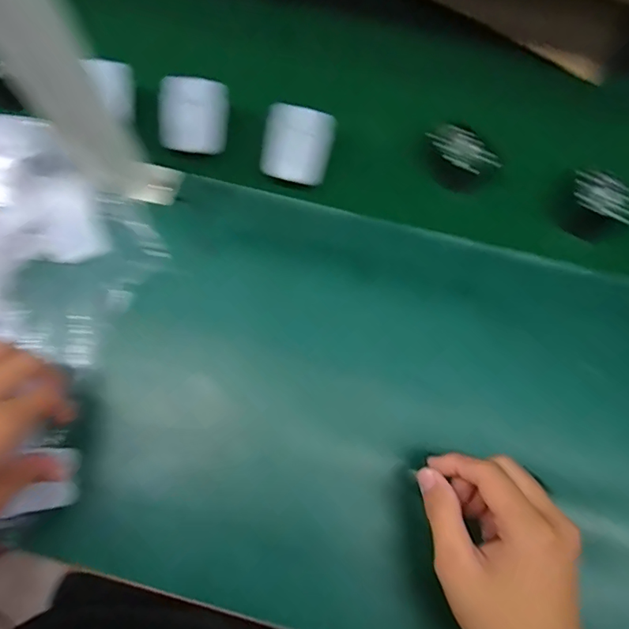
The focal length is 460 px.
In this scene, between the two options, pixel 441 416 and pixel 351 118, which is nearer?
pixel 441 416

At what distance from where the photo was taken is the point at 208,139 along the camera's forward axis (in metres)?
0.44

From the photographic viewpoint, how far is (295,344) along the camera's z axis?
0.46 m

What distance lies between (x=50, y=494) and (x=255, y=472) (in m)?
0.17

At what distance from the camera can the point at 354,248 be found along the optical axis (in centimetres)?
44.8

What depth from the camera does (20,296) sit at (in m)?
0.40

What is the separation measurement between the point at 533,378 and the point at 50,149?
46.7cm

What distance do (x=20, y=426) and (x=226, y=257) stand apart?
20.9cm

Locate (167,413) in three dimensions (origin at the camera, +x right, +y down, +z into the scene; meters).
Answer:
(-0.135, 0.091, 0.422)

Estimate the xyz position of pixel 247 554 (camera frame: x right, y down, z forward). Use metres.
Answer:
(-0.059, 0.213, 0.410)

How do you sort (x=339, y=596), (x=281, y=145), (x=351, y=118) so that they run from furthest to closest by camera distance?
(x=351, y=118) → (x=281, y=145) → (x=339, y=596)

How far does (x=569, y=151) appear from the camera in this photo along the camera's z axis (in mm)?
539

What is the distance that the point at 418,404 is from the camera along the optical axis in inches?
17.45

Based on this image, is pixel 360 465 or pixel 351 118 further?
pixel 351 118

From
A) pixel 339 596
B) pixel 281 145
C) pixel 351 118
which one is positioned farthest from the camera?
pixel 351 118

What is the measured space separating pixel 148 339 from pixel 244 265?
109mm

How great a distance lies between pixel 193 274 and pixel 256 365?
0.11 m

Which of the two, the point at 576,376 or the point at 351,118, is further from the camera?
the point at 351,118

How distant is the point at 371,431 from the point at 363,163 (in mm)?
418

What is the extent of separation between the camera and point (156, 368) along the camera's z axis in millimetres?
417

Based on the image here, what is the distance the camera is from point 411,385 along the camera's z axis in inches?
17.71

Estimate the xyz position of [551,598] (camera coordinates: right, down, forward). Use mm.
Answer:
(131, 158, 256)

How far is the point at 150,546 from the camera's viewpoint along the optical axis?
15.49 inches
